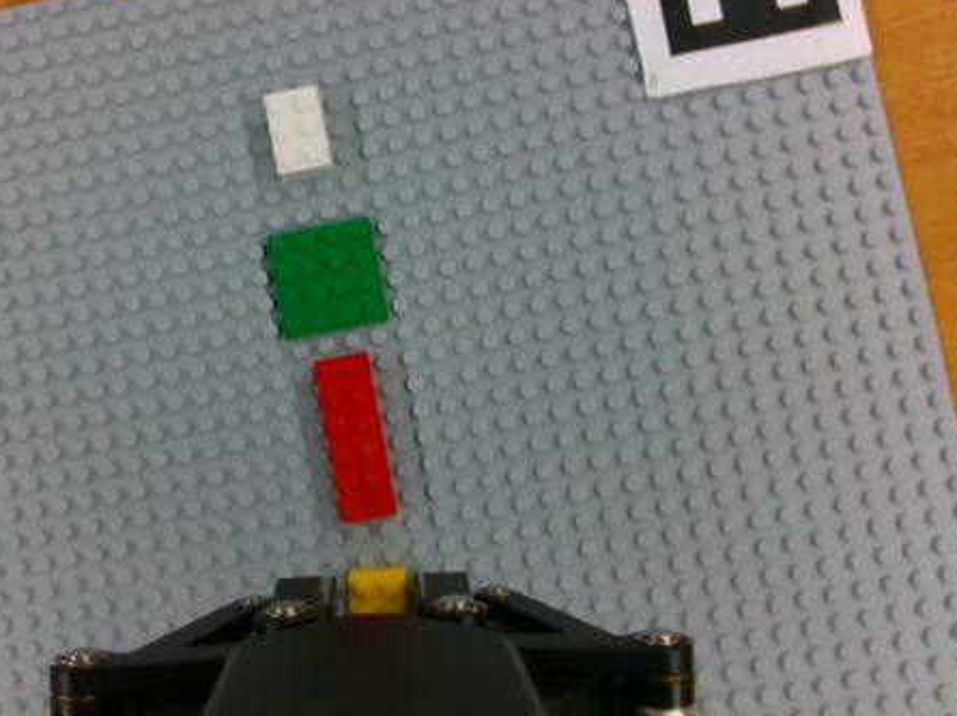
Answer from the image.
### Check this for me: is the little white block at x=300, y=142 wider than 2 inches? Reply YES or NO.
NO

### Is the square green block at x=323, y=256 too wide to go between the gripper's fingers at their full opening of 2 inches? Reply YES or NO.
NO

### To get the little white block at x=300, y=142 to the long red block at x=343, y=373, which way does it have to go in the frame: down or up?
down

### In the frame, which way do you look from the square green block at x=323, y=256 to find the long red block at x=343, y=373: down or up?
down

